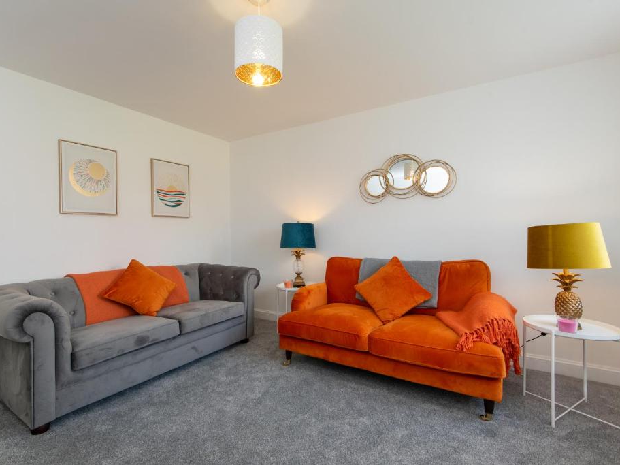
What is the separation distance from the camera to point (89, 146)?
9.94ft

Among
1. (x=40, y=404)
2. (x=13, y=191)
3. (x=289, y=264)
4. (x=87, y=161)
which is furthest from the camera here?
(x=289, y=264)

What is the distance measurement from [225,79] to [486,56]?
2.09 m

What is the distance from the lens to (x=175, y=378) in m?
2.60

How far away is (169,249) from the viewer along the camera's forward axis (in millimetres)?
3821

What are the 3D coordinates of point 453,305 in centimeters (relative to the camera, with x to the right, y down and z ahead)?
(120, 61, 275)

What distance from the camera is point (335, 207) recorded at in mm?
3824

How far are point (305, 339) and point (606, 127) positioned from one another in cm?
286

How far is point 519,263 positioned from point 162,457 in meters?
2.94

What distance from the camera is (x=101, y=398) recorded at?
84.3 inches

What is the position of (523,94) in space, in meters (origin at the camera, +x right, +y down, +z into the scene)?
(1.82, -1.18, 2.82)

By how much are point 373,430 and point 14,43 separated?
3469mm

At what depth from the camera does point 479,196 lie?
9.85 ft

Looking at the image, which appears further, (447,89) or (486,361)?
(447,89)

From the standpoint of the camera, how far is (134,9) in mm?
1907

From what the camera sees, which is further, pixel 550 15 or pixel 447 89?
pixel 447 89

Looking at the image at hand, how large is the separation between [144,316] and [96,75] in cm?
206

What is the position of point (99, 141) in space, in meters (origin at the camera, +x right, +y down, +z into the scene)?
(-2.06, -0.88, 3.12)

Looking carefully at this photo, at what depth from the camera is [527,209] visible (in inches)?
110

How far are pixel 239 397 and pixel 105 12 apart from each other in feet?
8.59

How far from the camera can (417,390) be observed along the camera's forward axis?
2409 mm

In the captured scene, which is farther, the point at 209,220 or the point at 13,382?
the point at 209,220

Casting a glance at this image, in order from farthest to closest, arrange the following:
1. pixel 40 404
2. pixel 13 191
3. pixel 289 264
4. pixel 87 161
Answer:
pixel 289 264 → pixel 87 161 → pixel 13 191 → pixel 40 404
